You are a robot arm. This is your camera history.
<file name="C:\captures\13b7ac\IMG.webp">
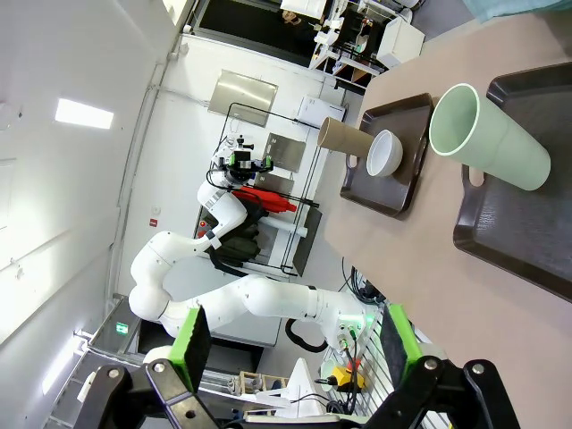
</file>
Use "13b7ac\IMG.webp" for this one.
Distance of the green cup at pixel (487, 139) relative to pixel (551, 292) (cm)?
19.8 cm.
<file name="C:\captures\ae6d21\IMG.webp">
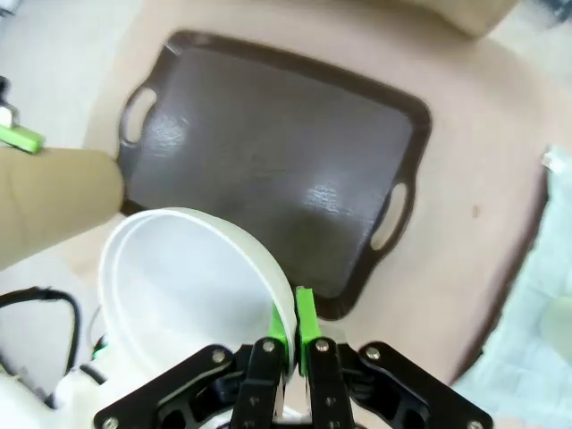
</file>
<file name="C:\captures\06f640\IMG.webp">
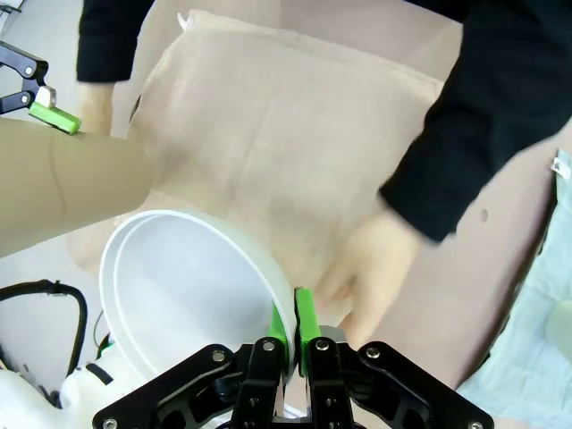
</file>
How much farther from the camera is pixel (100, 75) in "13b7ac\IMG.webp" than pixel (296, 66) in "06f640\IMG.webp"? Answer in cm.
202.2 cm.
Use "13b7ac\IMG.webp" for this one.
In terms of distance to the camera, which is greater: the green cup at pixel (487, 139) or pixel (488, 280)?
Pixel (488, 280).
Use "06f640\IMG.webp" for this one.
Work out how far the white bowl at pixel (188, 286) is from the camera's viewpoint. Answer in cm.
16.5 cm.
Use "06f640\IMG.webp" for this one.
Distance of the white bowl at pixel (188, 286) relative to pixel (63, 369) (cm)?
233.4 cm.
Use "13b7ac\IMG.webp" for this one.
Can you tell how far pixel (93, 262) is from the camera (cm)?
329.8 cm.
